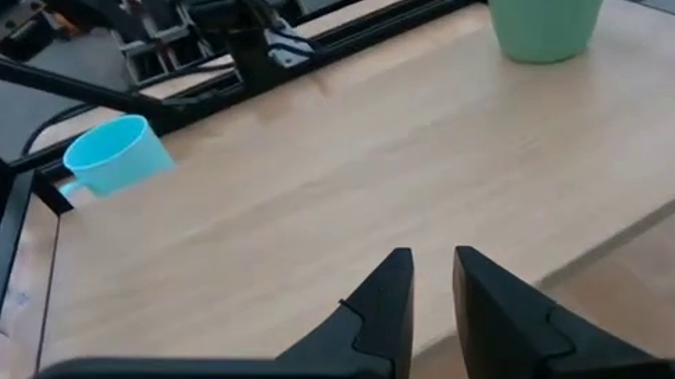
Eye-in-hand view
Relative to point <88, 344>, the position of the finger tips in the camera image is higher.
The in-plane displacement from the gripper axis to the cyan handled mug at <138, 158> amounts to 25.7cm to the left and 7.2cm down.
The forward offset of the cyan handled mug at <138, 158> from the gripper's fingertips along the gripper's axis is 32.6cm.
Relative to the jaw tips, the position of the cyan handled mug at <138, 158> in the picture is higher.
